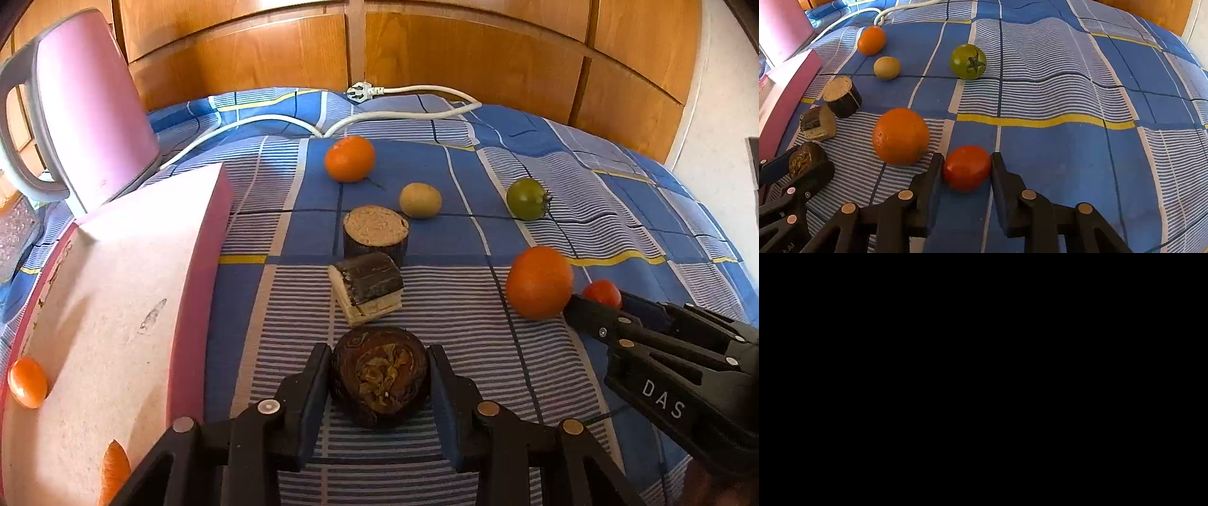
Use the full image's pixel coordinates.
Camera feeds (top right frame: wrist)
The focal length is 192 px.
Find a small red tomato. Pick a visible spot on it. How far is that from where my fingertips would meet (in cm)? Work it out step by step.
Where the fingertips would meet: at (967, 159), depth ≈ 12.9 cm
Small red tomato: at (967, 167), depth ≈ 10.2 cm
Forward = object depth - fingertip depth = 10.2 - 12.9 = -2.7 cm
Right of the fingertips ≈ -0.1 cm
Down from the fingertips ≈ -0.3 cm
Total distance = √(forward² + right² + down²) = √((-2.7)² + (-0.1)² + (-0.3)²) = 2.7 cm
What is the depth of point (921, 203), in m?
0.076
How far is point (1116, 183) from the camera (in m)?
0.096
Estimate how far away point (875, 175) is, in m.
0.121
